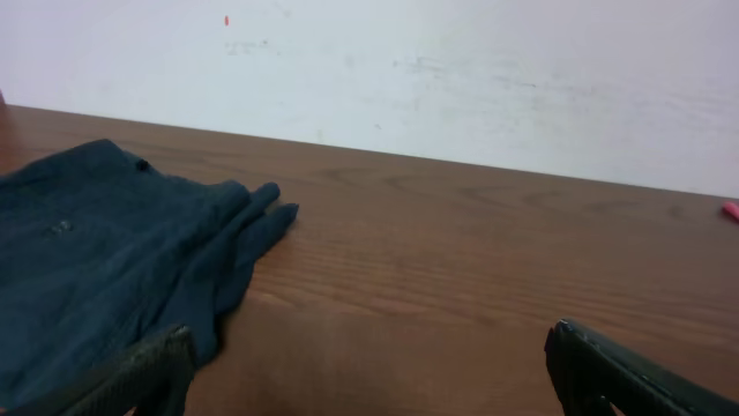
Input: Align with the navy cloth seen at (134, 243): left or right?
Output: It's left for the navy cloth seen at (134, 243).
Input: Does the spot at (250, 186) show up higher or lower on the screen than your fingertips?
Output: The spot at (250, 186) is higher in the shot.
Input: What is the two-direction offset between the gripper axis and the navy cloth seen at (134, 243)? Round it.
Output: The gripper should go 19 centimetres left and 9 centimetres down.
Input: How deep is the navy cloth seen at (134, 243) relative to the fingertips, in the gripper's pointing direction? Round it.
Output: 19 centimetres forward.
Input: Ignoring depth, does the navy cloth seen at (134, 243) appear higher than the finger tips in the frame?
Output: Yes.
